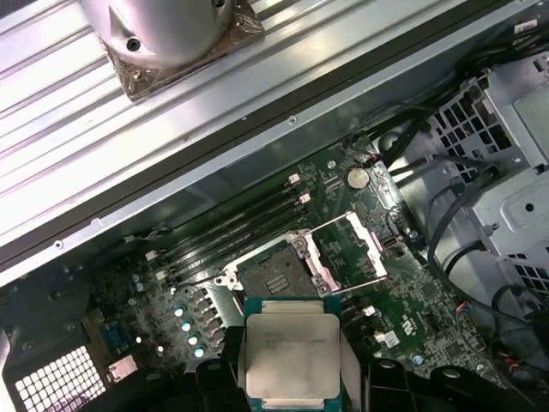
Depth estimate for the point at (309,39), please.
36.0 centimeters
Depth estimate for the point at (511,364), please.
30.2 centimeters
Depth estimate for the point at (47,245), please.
17.6 centimeters
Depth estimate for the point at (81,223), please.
17.6 centimeters
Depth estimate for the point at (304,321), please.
15.6 centimeters
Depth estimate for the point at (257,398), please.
15.4 centimeters
